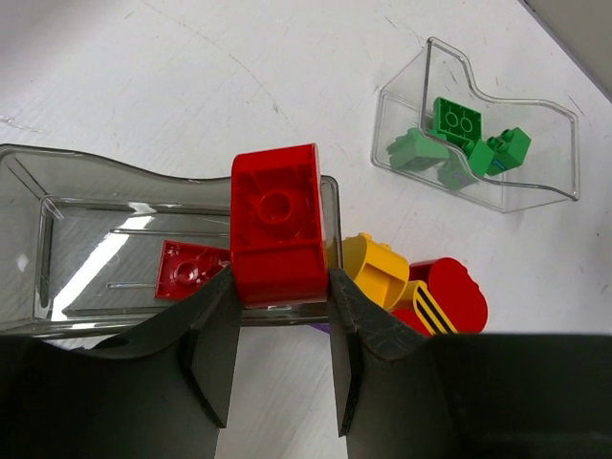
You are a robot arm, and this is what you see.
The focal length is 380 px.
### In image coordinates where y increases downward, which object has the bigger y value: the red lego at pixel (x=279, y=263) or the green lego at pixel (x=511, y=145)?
the red lego

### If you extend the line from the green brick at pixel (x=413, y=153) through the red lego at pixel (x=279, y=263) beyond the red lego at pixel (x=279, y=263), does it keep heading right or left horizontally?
left

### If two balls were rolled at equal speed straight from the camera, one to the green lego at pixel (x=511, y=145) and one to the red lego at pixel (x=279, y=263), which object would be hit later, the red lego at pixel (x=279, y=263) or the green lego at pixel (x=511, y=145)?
the green lego

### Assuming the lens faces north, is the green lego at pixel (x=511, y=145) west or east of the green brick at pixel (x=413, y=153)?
east

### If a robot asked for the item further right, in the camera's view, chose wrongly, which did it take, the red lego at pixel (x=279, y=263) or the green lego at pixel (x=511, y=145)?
the red lego

